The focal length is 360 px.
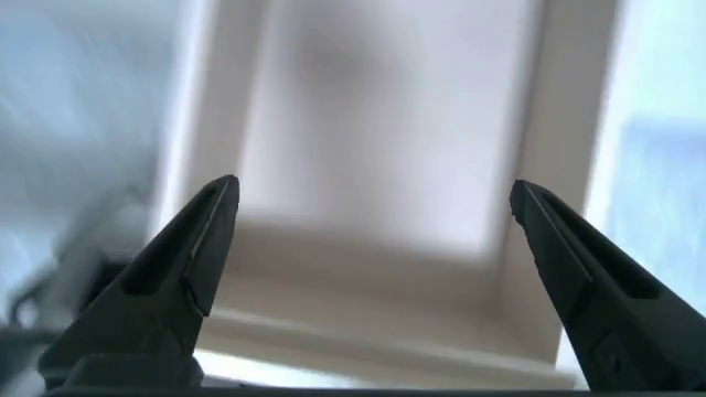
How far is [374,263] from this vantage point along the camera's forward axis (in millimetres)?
440

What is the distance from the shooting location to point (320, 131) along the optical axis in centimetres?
45.1

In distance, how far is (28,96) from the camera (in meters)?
0.81

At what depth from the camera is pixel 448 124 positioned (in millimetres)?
441

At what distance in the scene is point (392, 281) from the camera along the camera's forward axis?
1.441ft

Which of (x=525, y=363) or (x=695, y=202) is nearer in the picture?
(x=525, y=363)

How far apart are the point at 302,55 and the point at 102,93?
61.4 cm

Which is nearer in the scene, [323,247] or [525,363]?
[525,363]

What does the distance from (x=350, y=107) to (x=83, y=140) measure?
70.0cm

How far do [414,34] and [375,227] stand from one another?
240 millimetres

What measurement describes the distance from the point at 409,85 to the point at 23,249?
0.95 metres

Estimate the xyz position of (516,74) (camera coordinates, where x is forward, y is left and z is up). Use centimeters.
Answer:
(42.6, -19.8, 14.7)

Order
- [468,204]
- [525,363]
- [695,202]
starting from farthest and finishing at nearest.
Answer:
[695,202] > [468,204] > [525,363]

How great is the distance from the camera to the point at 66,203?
2.654 ft

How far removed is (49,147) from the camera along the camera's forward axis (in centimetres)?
81.2

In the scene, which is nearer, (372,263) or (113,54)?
(372,263)

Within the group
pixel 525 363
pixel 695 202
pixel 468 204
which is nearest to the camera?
pixel 525 363

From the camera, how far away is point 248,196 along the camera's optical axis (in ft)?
1.46

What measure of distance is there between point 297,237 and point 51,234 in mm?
712

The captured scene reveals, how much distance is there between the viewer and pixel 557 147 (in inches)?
13.20

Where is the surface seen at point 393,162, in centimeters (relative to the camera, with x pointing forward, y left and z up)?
(44.4, -5.2, 4.3)

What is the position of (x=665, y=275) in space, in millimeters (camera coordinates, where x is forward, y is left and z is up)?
(731, -646, -159)

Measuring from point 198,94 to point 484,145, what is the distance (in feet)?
1.05
